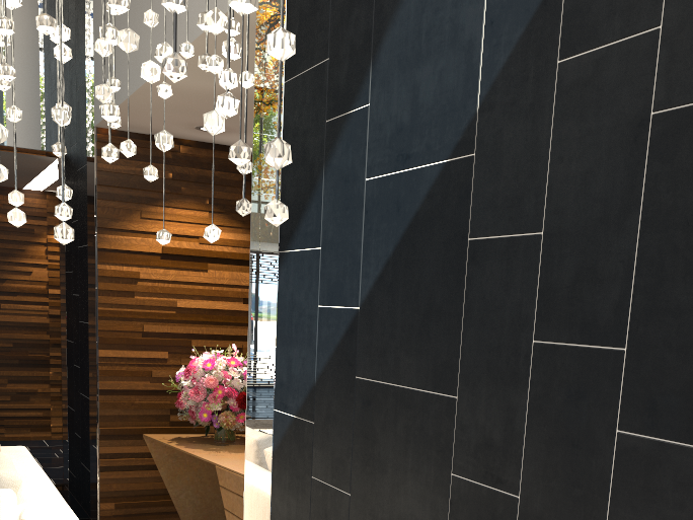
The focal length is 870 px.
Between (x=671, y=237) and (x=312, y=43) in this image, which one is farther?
(x=312, y=43)

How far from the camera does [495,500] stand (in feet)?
6.25

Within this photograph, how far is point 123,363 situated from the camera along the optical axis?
640 cm

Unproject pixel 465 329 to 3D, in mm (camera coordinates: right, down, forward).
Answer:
(281, 161, 2086)

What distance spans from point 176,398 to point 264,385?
3475mm

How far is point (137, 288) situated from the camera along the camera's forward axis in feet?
21.2

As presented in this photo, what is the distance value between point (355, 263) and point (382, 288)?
193mm

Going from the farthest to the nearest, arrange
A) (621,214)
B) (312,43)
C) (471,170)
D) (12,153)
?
1. (12,153)
2. (312,43)
3. (471,170)
4. (621,214)

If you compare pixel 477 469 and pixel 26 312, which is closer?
pixel 477 469

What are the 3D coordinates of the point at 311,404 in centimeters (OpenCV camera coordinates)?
(-12, 47, 287)

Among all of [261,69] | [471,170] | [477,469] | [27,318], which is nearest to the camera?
[477,469]

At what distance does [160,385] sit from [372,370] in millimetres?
4286

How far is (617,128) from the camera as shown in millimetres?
1698

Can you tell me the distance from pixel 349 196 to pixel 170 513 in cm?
451

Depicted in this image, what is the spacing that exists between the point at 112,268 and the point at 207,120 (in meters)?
4.69

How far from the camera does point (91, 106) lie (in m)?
6.51

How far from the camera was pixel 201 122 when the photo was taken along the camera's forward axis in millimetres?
6029

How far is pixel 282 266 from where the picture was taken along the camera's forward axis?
3172mm

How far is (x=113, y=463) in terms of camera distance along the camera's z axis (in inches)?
248

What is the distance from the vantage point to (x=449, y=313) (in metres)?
2.16

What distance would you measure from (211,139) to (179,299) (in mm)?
1135

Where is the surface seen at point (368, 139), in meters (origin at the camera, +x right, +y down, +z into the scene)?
(0.06, -0.32, 2.62)

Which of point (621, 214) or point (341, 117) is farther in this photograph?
point (341, 117)
